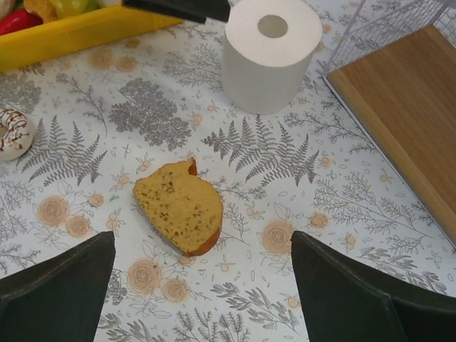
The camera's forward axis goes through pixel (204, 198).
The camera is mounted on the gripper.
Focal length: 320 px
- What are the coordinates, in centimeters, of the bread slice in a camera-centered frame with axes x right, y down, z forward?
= -2.7, 0.6, 38.2
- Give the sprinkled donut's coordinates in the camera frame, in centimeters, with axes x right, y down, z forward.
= -26.5, -8.6, 41.9
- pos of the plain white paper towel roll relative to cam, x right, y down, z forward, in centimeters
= 8.4, -19.7, 38.5
